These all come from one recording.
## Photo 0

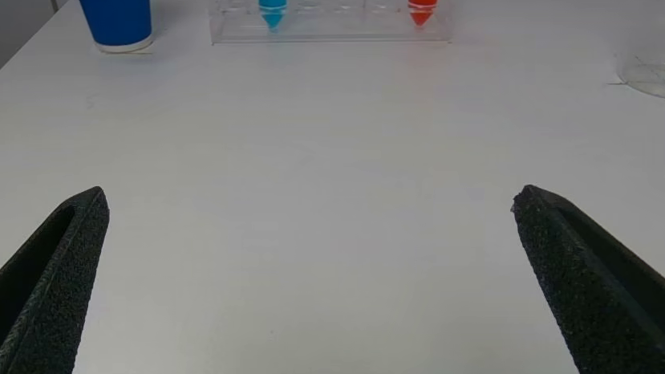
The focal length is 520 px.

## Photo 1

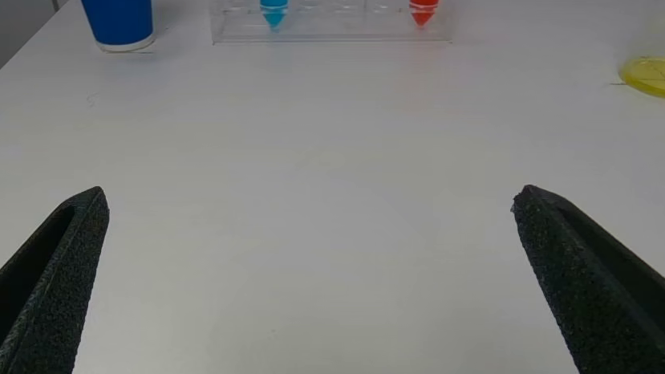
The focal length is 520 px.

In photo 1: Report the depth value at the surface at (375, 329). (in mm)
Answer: 255
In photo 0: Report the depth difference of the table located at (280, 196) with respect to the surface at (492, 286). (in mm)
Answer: 52
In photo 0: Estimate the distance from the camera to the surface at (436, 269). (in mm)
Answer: 290
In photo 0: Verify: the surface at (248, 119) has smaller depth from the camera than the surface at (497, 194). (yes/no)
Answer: No
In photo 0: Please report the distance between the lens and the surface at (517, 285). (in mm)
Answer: 284
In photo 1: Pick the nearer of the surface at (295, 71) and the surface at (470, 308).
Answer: surface at (470, 308)
